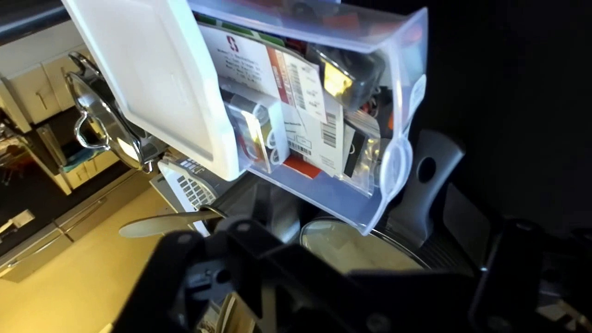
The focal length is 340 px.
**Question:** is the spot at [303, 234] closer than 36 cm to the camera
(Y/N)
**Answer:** N

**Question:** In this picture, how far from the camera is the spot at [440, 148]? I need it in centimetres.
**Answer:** 23.4 cm

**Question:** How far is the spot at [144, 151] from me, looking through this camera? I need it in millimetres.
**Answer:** 721 mm

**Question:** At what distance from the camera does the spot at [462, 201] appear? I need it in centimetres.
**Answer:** 14.7 cm

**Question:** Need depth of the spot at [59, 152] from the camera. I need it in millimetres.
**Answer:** 2098 mm

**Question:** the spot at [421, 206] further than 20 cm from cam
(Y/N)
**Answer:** Y

